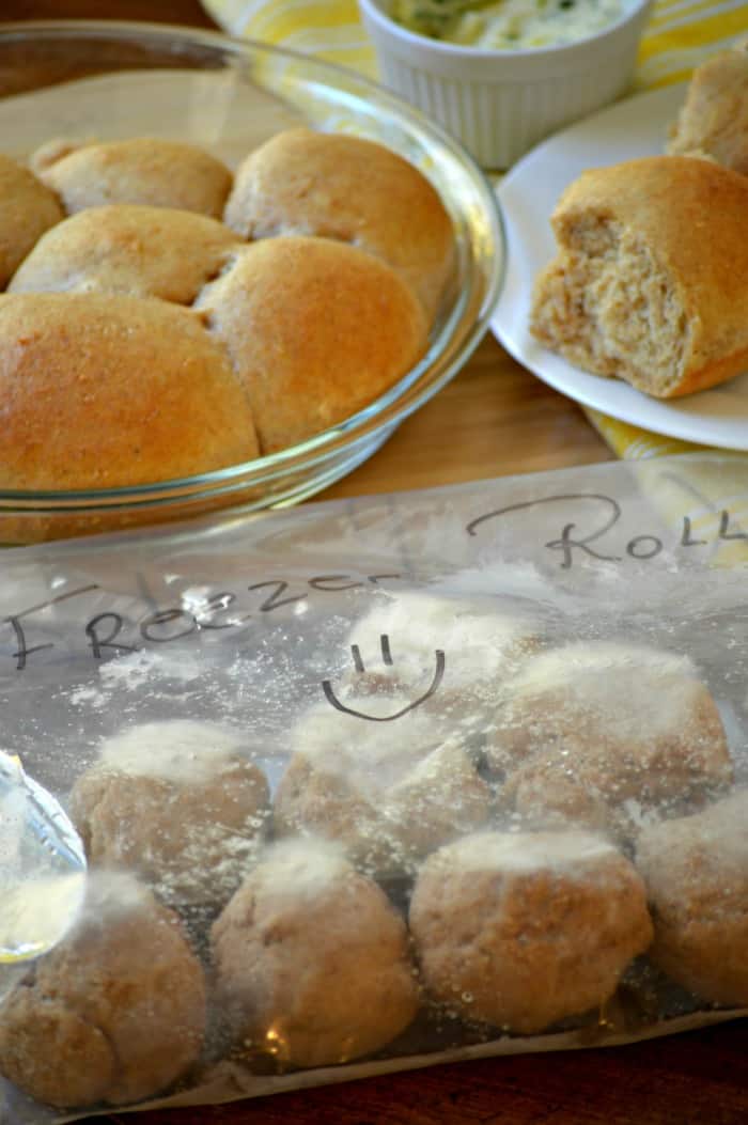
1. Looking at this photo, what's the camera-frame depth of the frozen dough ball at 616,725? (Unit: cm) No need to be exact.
43 centimeters.
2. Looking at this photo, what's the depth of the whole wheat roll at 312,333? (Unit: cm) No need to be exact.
52 centimeters.
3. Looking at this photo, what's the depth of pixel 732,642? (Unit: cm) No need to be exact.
45 centimeters.
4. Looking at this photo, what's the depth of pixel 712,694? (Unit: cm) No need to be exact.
44 centimeters.
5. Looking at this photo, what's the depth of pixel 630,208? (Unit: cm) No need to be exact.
53 centimeters.
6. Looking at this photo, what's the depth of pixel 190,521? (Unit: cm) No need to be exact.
51 centimeters.
